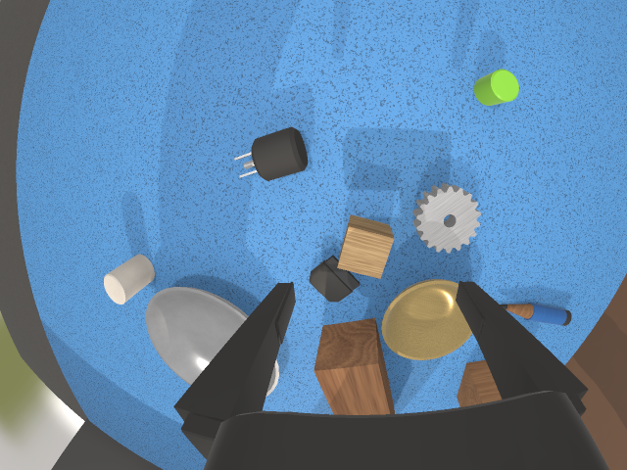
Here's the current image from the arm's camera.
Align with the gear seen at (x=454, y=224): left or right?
right
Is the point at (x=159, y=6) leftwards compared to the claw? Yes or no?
yes
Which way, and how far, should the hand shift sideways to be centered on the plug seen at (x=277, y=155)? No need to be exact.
left by 6 cm
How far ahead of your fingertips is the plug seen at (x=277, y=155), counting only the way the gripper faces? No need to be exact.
6 cm
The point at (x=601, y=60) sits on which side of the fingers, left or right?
right
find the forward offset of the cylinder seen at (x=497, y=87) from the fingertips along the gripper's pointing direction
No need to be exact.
6 cm
